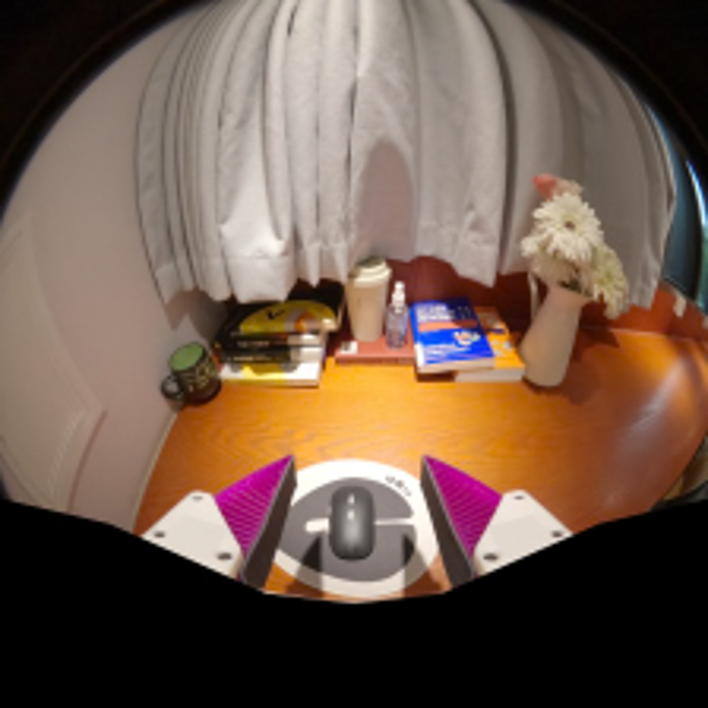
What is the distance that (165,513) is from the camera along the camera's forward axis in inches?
12.39

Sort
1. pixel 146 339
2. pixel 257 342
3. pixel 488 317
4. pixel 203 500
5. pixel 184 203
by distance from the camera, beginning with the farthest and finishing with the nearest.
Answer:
1. pixel 488 317
2. pixel 257 342
3. pixel 146 339
4. pixel 184 203
5. pixel 203 500

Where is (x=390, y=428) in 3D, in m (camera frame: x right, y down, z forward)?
(0.059, 0.124, 0.442)

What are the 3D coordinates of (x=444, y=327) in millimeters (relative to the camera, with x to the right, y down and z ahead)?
(185, -54, 550)

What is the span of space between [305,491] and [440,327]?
1.327 feet

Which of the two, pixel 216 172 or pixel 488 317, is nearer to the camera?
pixel 216 172

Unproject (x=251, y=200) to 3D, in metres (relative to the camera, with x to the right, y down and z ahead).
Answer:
(-0.148, -0.219, 0.334)

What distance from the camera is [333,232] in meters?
0.383

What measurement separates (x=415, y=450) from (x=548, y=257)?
1.195 feet

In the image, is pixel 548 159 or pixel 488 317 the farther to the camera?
pixel 488 317

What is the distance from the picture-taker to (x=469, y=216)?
1.255 ft

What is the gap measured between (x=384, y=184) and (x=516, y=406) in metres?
0.450

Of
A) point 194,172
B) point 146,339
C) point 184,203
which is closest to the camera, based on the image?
point 194,172

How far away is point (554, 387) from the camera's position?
18.34 inches

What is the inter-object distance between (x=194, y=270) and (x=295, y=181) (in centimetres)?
25.6

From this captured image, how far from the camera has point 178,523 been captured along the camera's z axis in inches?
2.86

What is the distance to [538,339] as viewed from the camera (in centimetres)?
44.8

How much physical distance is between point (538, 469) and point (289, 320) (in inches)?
21.05

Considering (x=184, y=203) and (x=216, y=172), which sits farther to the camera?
(x=184, y=203)

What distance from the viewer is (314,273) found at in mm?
417

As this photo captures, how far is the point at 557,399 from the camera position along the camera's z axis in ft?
1.447

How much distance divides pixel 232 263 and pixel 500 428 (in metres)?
0.509

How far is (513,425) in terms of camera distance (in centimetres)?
41.7
